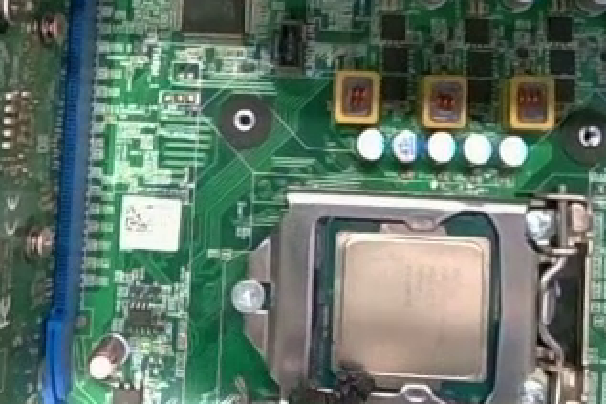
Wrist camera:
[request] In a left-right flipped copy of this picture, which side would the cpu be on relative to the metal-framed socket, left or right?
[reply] right
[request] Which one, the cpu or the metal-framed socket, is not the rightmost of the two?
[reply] the cpu
